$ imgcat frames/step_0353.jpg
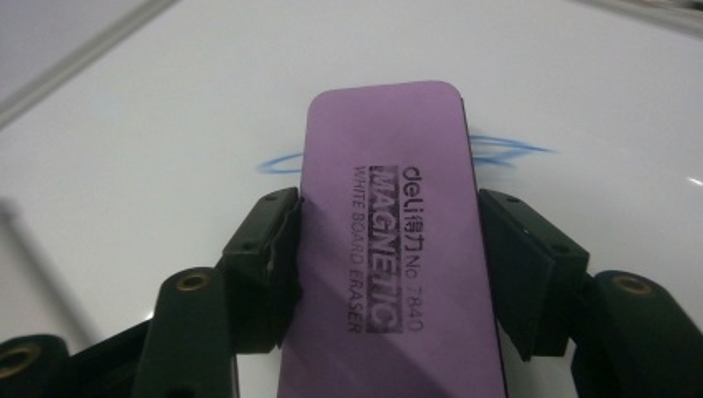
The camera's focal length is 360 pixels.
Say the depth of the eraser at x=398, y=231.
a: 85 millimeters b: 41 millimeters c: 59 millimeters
a
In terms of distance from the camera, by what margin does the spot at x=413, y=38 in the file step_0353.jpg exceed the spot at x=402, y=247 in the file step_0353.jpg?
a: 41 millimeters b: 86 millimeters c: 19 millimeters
b
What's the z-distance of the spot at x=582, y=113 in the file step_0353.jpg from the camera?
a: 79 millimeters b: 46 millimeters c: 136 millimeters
c
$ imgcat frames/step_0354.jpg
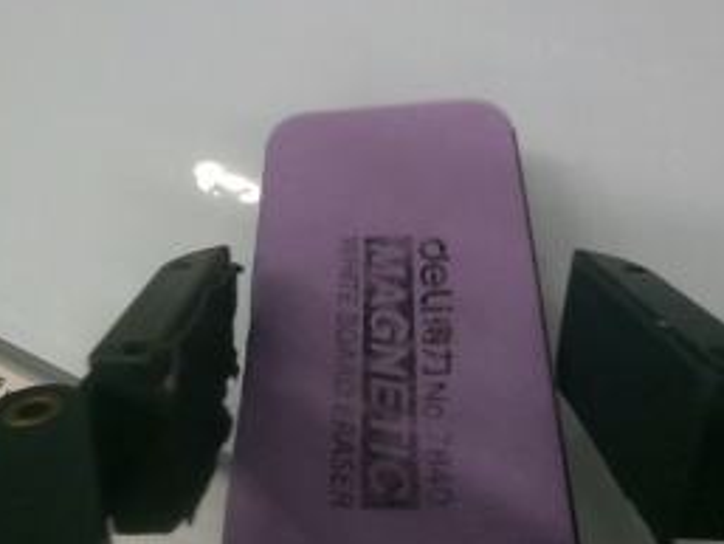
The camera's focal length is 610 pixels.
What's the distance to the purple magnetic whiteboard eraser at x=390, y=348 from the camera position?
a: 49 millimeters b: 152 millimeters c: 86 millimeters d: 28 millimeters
c
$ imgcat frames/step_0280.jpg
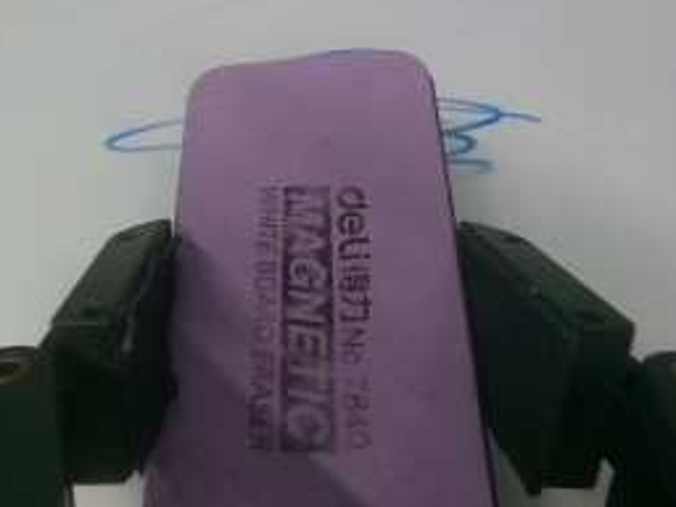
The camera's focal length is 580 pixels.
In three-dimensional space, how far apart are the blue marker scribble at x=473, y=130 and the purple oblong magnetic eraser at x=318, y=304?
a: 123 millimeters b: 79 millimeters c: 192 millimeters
b
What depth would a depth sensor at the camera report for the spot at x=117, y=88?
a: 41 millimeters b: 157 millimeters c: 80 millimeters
b
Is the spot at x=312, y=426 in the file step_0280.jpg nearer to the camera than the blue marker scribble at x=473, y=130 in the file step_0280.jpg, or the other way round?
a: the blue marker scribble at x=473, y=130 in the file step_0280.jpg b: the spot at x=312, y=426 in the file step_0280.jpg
b
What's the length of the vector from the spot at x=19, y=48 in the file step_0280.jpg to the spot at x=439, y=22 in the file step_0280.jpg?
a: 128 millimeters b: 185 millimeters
a
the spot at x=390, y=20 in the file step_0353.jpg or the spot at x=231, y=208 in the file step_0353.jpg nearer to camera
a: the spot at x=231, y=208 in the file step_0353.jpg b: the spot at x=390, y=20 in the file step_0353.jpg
a
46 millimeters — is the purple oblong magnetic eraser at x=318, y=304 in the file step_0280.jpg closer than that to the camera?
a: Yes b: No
b
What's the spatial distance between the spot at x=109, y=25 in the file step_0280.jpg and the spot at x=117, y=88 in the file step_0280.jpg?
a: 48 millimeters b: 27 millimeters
b
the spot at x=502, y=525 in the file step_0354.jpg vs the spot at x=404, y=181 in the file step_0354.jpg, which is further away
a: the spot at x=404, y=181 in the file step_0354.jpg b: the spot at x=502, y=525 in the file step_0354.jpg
a
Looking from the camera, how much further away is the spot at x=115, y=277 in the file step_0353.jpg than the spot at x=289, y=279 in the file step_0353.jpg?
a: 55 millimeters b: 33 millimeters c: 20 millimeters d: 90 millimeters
a
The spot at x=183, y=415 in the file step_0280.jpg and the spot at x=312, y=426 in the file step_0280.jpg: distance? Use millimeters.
18 millimeters
